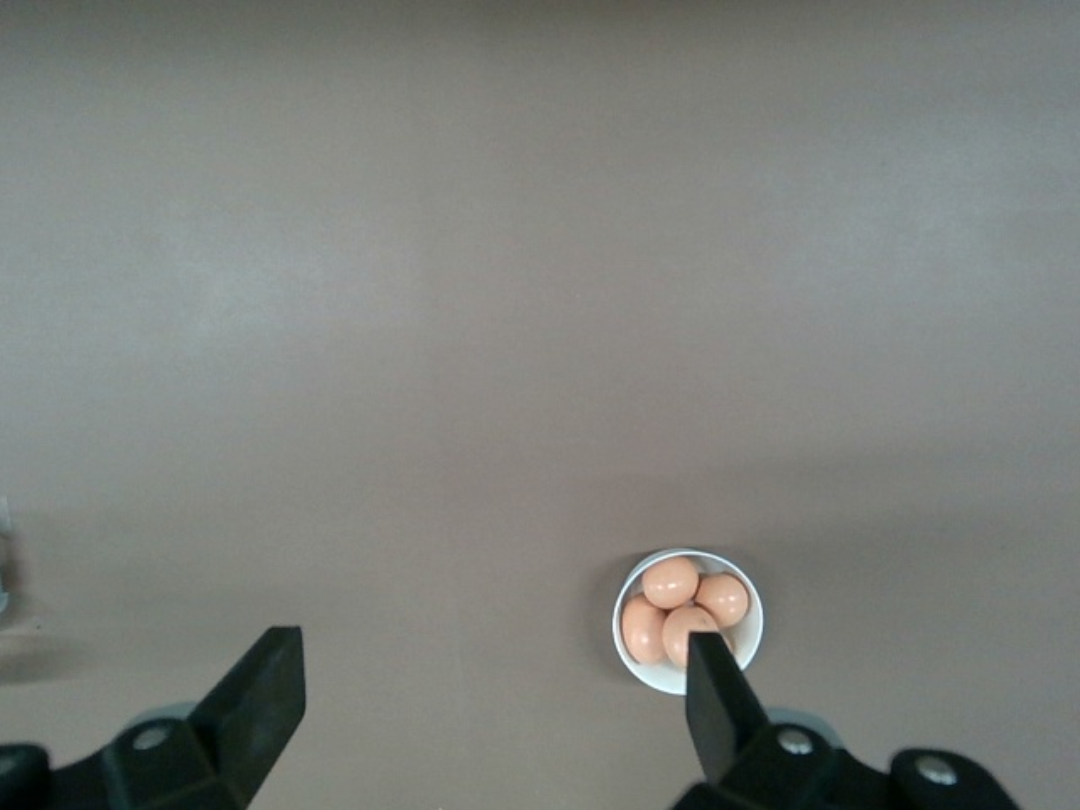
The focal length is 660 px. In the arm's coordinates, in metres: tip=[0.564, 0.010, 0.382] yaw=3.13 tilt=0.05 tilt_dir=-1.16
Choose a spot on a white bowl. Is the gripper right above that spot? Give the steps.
White bowl: pixel (662, 675)
Where the gripper would land: (535, 445)
Error right in the picture ≈ 0.098 m
Error up in the picture ≈ -0.181 m
Picture right, in the arm's axes = (cos(yaw), sin(yaw)) = (cos(3.13), sin(3.13)) = (-1.000, 0.012)
Picture up, in the arm's axes = (-sin(yaw), cos(yaw)) = (-0.012, -1.000)
Move = error right * picture right + error up * picture up = 0.098 * (-1.000, 0.012) + (-0.181) * (-0.012, -1.000) = (-0.096, 0.182) m
Target = tip + move = (0.564, 0.010) + (-0.096, 0.182) = (0.468, 0.192) m
Length of the move = sqrt((-0.096)^2 + 0.182^2) = 0.206 m
Lined up (within 0.02 m)? 0.206 >= 0.02, so no
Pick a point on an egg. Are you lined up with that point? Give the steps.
Egg: pixel (669, 583)
Where the gripper would land: (535, 445)
Error right in the picture ≈ 0.102 m
Error up in the picture ≈ -0.102 m
Picture right, in the arm's axes = (cos(yaw), sin(yaw)) = (cos(3.13), sin(3.13)) = (-1.000, 0.012)
Picture up, in the arm's axes = (-sin(yaw), cos(yaw)) = (-0.012, -1.000)
Move = error right * picture right + error up * picture up = 0.102 * (-1.000, 0.012) + (-0.102) * (-0.012, -1.000) = (-0.101, 0.103) m
Target = tip + move = (0.564, 0.010) + (-0.101, 0.103) = (0.463, 0.113) m
Length of the move = sqrt((-0.101)^2 + 0.103^2) = 0.144 m
Lined up (within 0.02 m)? 0.144 >= 0.02, so no
